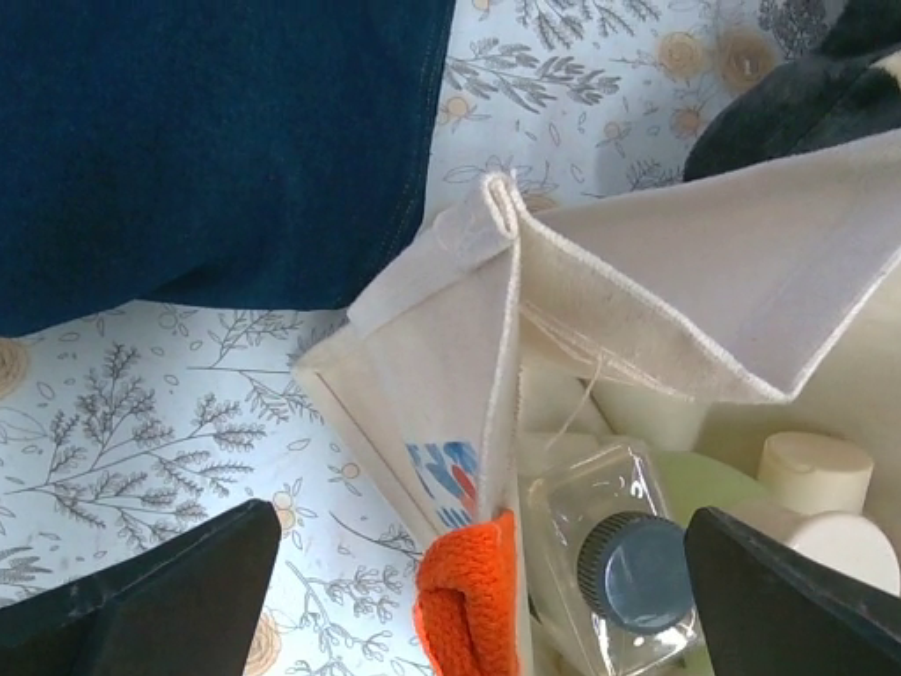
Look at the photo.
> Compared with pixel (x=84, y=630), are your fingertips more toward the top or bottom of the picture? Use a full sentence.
The fingertips are nearer the top of the picture than pixel (x=84, y=630).
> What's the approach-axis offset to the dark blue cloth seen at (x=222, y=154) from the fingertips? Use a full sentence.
In the gripper's forward direction, the gap from the tips to the dark blue cloth seen at (x=222, y=154) measures 17.3 cm.
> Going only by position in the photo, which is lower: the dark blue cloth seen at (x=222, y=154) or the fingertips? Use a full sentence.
The fingertips are lower in the photo.
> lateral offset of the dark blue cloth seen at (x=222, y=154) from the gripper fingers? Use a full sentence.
I need to move sideways to line up with the dark blue cloth seen at (x=222, y=154), and the move is 10.1 cm to the left.
